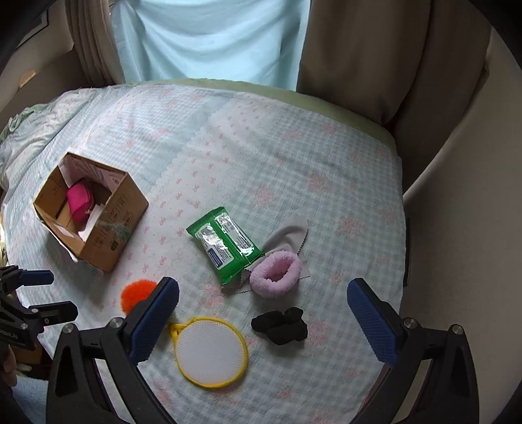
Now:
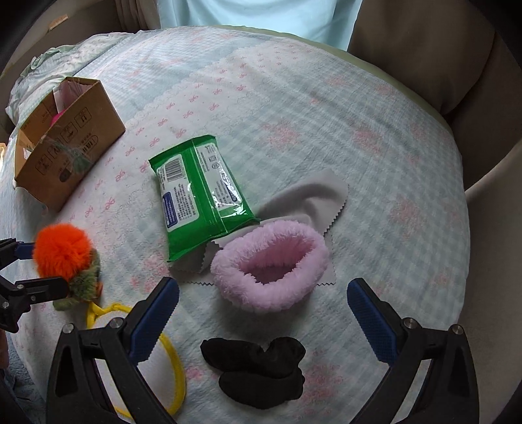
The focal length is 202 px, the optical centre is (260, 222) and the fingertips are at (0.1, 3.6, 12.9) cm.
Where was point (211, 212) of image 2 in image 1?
[239, 254]
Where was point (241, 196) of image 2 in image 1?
[252, 242]
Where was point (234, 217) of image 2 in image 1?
[251, 254]
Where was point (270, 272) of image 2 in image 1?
[276, 277]
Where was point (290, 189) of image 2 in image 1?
[275, 232]
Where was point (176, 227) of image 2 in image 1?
[223, 266]
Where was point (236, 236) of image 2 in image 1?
[257, 264]
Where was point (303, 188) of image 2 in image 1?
[282, 230]
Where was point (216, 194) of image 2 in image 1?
[238, 244]
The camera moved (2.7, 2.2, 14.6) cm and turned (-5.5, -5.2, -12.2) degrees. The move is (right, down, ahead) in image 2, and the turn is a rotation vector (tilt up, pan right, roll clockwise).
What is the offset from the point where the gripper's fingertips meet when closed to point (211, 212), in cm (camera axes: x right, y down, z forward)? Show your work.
In image 1: (239, 254)
Lens distortion: small
With the camera's turn undone = (239, 254) rotated by (5.5, 5.2, 12.2) degrees = (253, 231)
Shift in x = 253 − 211 = 42 px
Pixels from centre = 253 − 260 = -7 px
Depth = (focal length × move right − pixels from centre × move ahead) ÷ shift = (202 × 2.7 − (-7) × 14.6) ÷ 42 = (545.4 − (-102.2)) ÷ 42 = 647.6 ÷ 42 = 15.4 cm
Right of the camera ≈ -3.9 cm
Down from the camera ≈ -0.8 cm
From the fingertips = (right, down, depth) − fingertips = (-3.9, -0.8, 15.4) − (0.1, 3.6, 12.9) = (-4.0, -4.4, 2.5) cm
Between the fingers? no
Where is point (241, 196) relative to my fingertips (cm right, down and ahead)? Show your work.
In image 1: (252, 242)
Lens distortion: small
With the camera's turn undone = (252, 242) rotated by (5.5, 5.2, 12.2) degrees = (268, 222)
Shift in x = 268 − 241 = 27 px
Pixels from centre = 268 − 260 = 8 px
Depth = (focal length × move right − pixels from centre × move ahead) ÷ shift = (202 × 2.7 − 8 × 14.6) ÷ 27 = (545.4 − 116.8) ÷ 27 = 428.6 ÷ 27 = 15.9 cm
Right of the camera = (x − centre x) × depth ÷ focal length = (241 − 260) × 15.9 ÷ 202 = -1.5 cm
Down from the camera = (y − centre y) × depth ÷ focal length = (196 − 222) × 15.9 ÷ 202 = -2.0 cm
From the fingertips = (right, down, depth) − fingertips = (-1.5, -2.0, 15.9) − (0.1, 3.6, 12.9) = (-1.6, -5.6, 3.0) cm
Between the fingers? no
